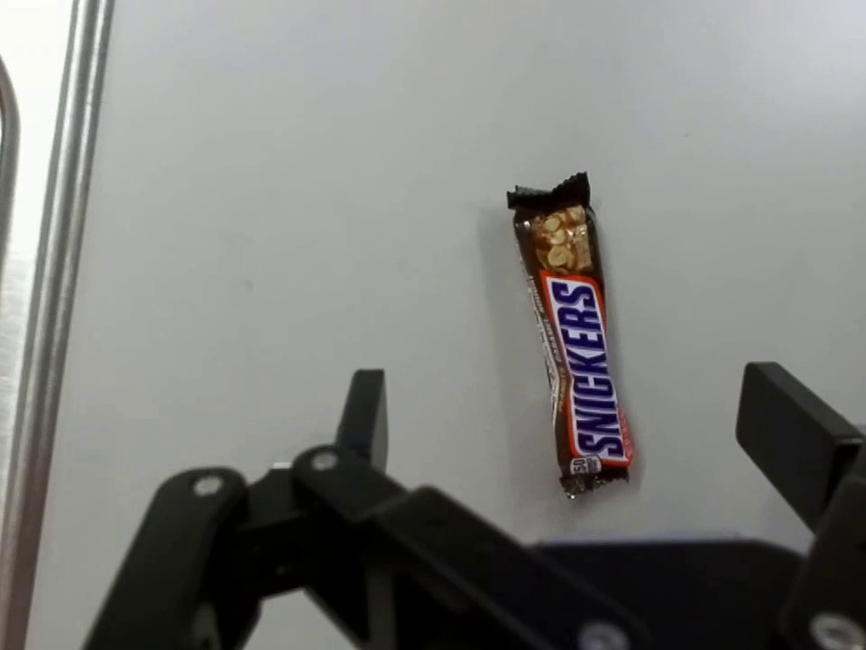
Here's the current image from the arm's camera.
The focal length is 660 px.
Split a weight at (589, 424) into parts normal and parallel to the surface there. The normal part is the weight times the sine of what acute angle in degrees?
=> 85
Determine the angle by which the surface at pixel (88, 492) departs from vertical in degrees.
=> 90
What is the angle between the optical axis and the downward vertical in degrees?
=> 10
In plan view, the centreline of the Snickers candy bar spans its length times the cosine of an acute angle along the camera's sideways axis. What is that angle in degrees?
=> 78
